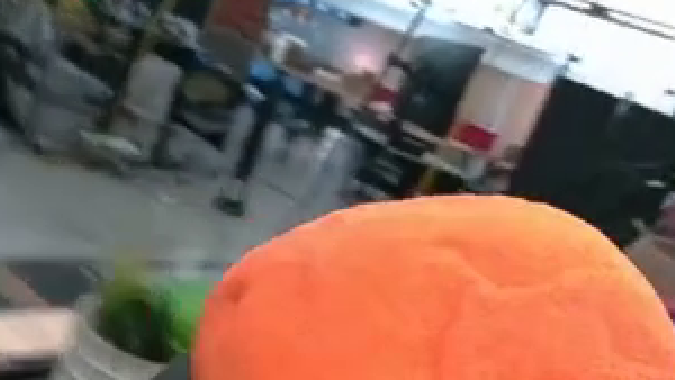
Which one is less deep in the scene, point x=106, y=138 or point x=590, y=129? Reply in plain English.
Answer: I'd say point x=590, y=129.
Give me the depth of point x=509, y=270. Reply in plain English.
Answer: Looks like 0.08 m.
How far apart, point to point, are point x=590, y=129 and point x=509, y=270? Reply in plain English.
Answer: ~4.02 m
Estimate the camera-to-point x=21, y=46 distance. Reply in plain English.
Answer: Point x=21, y=46 sits about 4.88 m away.
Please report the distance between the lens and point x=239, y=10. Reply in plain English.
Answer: Point x=239, y=10 sits about 5.02 m away.
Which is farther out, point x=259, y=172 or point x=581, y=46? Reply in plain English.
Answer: Point x=259, y=172, it's more distant.
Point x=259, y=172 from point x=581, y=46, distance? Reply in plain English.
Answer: Roughly 2.18 m in a straight line.
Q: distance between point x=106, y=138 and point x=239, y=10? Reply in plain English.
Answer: Looks like 1.22 m.
